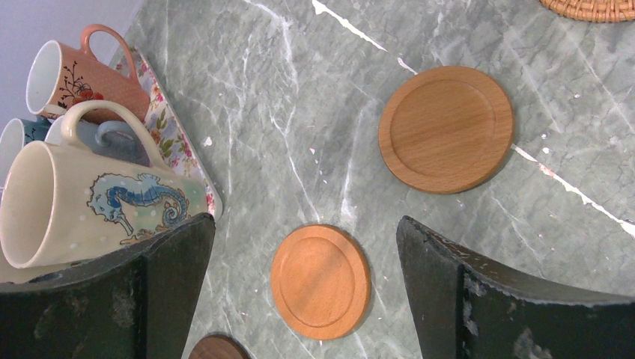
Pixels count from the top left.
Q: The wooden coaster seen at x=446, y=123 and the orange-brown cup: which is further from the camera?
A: the orange-brown cup
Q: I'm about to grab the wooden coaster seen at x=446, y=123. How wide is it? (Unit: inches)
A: roughly 3.5 in
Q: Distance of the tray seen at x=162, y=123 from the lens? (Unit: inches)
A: roughly 15.6 in
